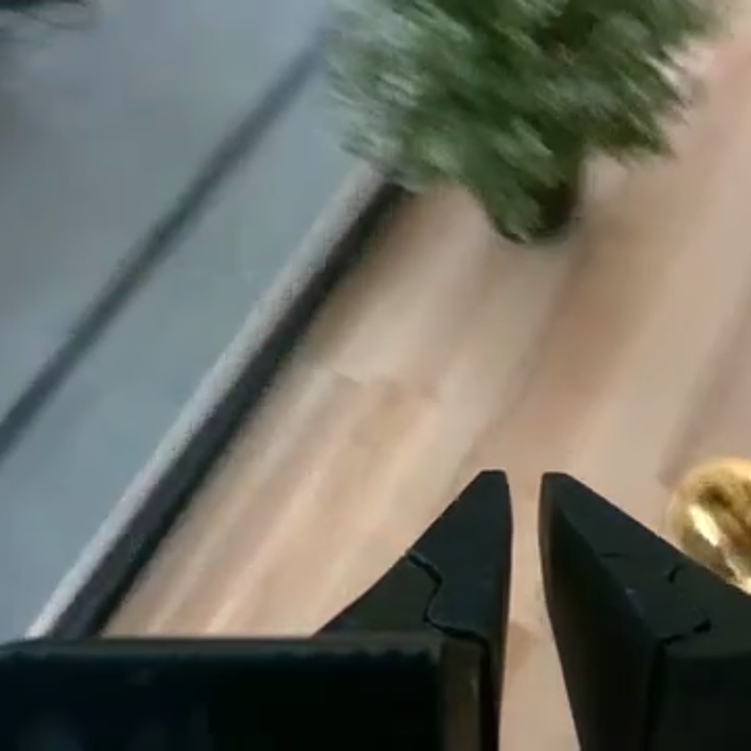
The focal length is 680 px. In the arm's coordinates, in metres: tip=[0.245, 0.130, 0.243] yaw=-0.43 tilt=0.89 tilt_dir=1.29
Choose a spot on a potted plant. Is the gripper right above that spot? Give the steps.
Potted plant: at (510, 94)
Where the gripper would land: (584, 681)
Offset right in the image: about -0.005 m
Offset up in the image: about 0.195 m
Image right, in the arm's axes = (cos(yaw), sin(yaw)) = (cos(-0.43), sin(-0.43)) = (0.909, -0.417)
Image up, in the arm's axes = (-sin(yaw), cos(yaw)) = (0.417, 0.909)
Move = offset right * image right + offset up * image up = -0.005 * (0.909, -0.417) + 0.195 * (0.417, 0.909) = (0.077, 0.179) m
Goal = tip + move = (0.245, 0.130) + (0.077, 0.179) = (0.322, 0.309) m
Distance to move = sqrt(0.077^2 + 0.179^2) = 0.195 m
Lined up (within 0.02 m)? 0.195 >= 0.02, so no
